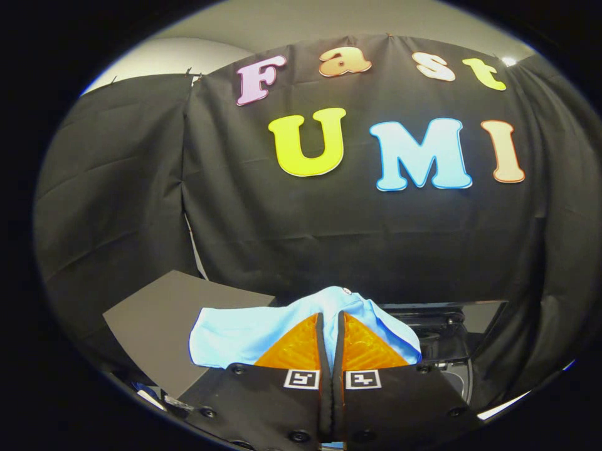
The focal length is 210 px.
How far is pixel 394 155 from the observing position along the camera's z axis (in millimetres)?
634

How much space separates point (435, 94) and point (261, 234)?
3.280 feet

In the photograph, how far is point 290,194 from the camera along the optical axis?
2.749ft

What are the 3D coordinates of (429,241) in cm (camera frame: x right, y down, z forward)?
(47.6, 6.5, 65.4)

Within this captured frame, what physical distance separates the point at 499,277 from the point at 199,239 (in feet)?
4.613

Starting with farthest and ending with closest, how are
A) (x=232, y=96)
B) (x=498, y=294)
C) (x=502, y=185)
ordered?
(x=232, y=96) → (x=498, y=294) → (x=502, y=185)

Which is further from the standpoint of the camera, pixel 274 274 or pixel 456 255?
pixel 274 274

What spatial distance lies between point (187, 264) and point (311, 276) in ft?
2.022

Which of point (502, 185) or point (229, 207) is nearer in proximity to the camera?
point (502, 185)

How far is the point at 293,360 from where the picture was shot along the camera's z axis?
7.8cm

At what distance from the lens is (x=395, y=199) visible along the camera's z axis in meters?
0.678

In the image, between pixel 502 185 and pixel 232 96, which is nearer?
pixel 502 185

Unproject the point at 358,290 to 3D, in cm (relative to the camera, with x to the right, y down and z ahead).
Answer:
(24.9, 33.3, 84.5)

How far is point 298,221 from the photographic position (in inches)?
33.77

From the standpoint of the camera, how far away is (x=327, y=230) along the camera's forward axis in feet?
2.717

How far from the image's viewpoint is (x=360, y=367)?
6.8cm

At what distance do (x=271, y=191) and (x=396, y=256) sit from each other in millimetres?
594

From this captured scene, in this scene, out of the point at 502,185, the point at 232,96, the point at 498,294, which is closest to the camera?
the point at 502,185

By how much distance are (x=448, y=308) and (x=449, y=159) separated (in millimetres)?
603

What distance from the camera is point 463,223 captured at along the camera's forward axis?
0.576 metres

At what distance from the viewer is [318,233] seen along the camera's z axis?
84.4 cm

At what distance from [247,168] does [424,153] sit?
703mm

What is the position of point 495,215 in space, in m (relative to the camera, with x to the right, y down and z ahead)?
(0.709, -0.057, 0.505)
